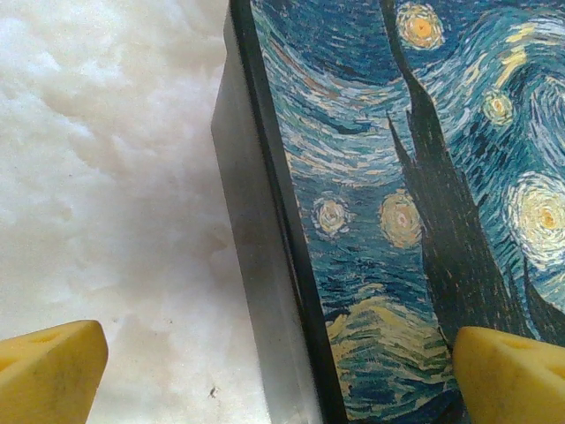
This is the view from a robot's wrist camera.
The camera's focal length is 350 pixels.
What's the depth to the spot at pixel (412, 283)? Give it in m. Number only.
0.094

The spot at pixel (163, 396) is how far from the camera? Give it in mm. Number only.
149

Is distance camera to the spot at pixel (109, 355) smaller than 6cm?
No.

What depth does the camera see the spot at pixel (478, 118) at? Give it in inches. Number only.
4.3

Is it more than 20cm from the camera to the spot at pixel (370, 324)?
No.

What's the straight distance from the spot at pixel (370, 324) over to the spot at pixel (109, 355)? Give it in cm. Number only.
11.5

